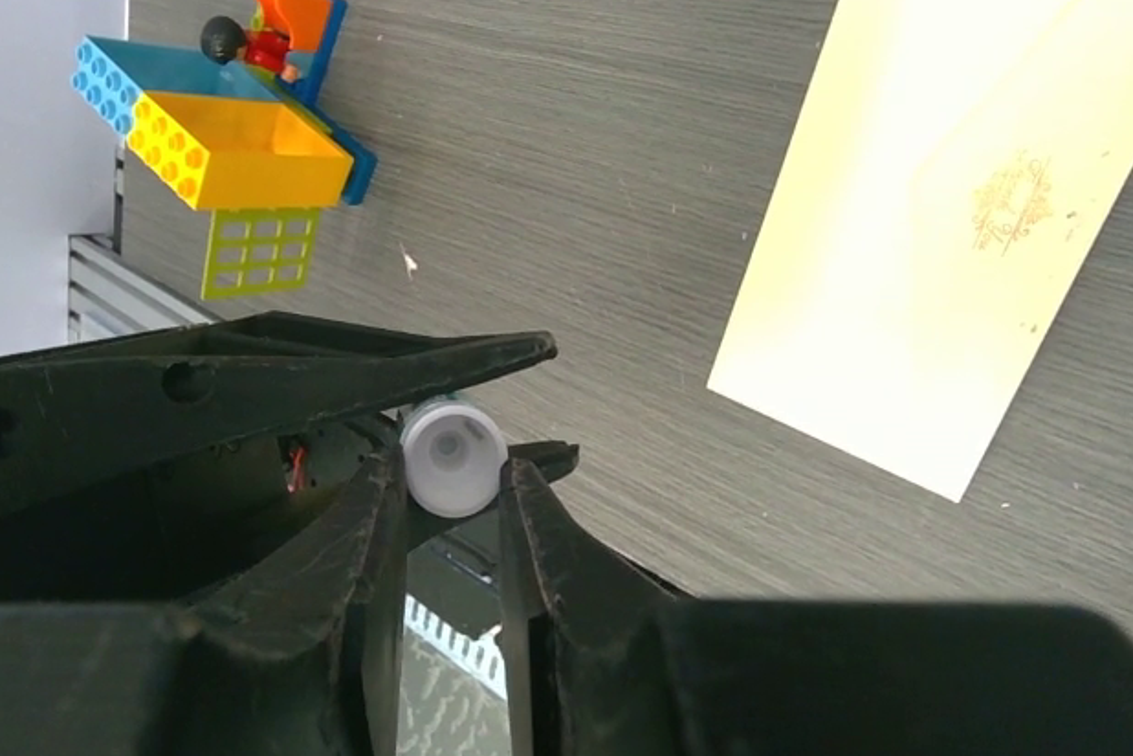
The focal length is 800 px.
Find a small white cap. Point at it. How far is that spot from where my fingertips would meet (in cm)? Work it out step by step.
Where the fingertips would meet: at (454, 475), depth ≈ 14.9 cm
Small white cap: at (455, 446), depth ≈ 14.6 cm
Ahead = object depth − fingertip depth = 14.6 − 14.9 = -0.3 cm
Right of the fingertips ≈ 0.0 cm
Down from the fingertips ≈ -0.6 cm
Total distance = √(ahead² + right² + down²) = √((-0.3)² + 0.0² + (-0.6)²) = 0.7 cm
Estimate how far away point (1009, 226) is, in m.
0.278
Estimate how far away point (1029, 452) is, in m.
0.289
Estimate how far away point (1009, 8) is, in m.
0.266
